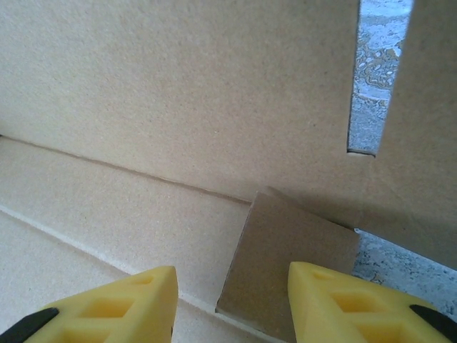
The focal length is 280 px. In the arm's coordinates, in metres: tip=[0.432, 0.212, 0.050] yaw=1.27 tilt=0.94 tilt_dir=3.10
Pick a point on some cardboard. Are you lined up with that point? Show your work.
Cardboard: pixel (281, 235)
Going straight down, the gripper lands at: (238, 279)
Offset right in the image ≈ 0.016 m
Offset up in the image ≈ 0.015 m
Image right, in the arm's axes = (cos(yaw), sin(yaw)) = (cos(1.27), sin(1.27)) = (0.296, 0.955)
Image up, in the arm's axes = (-sin(yaw), cos(yaw)) = (-0.955, 0.296)
Move = offset right × image right + offset up × image up = 0.016 × (0.296, 0.955) + 0.015 × (-0.955, 0.296) = (-0.010, 0.020) m
Goal = tip + move = (0.432, 0.212) + (-0.010, 0.020) = (0.422, 0.232) m
Distance to move = √((-0.010)² + 0.020²) = 0.022 m
Lined up (within 0.02 m)? 0.022 ≥ 0.02, so no
